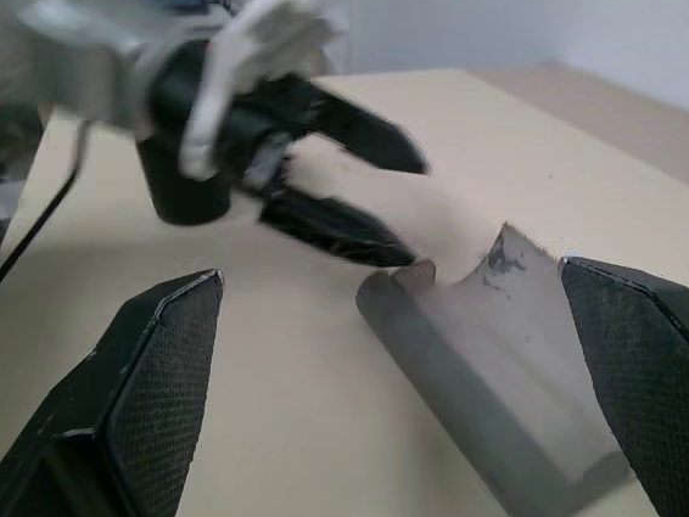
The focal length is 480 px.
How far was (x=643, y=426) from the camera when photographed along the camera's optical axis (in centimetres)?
7.4

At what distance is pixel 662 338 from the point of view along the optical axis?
69 millimetres

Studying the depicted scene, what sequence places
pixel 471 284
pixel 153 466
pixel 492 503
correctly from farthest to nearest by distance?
pixel 471 284
pixel 492 503
pixel 153 466

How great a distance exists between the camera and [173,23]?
21.7 cm

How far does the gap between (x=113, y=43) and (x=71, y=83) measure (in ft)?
0.099

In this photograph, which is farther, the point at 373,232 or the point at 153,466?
the point at 373,232

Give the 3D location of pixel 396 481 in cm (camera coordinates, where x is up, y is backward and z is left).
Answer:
(-9.7, -20.8, -2.2)

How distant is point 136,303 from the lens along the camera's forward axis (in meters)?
0.075

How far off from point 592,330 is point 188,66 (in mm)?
195

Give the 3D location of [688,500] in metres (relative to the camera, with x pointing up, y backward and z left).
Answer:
(-0.033, -0.064, -0.046)

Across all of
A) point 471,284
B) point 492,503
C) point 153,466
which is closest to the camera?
point 153,466

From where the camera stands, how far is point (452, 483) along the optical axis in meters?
0.207

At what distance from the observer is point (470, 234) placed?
36.1cm

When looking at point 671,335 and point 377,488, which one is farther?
point 377,488

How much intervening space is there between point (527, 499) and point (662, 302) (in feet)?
0.468

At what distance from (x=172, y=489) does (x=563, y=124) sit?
0.600 meters

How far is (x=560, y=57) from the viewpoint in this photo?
782mm

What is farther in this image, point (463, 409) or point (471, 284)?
point (471, 284)

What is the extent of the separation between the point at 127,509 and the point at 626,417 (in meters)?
0.076

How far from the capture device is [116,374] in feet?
0.201

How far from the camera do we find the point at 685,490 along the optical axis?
0.065 m

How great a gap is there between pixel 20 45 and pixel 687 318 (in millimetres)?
260

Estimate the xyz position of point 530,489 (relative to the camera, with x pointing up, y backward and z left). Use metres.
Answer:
(-0.089, -0.183, -0.071)
